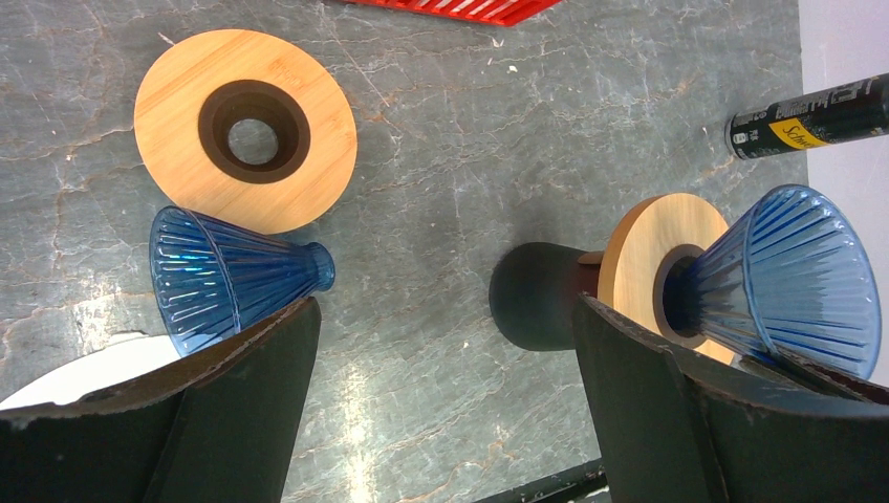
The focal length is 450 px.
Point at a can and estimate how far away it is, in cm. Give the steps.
Position in the image: (807, 115)
Endpoints: (805, 94), (815, 147)
Apparent span = √((815 - 805)² + (147 - 94)²) = 54 px
Physical span ≈ 5.5 cm
Distance from the camera = focal length · physical span / apparent span = 450 · 5.5 / 54 = 45.8 cm
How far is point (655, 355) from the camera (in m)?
0.091
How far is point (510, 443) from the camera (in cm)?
37.1
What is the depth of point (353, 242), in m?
0.315
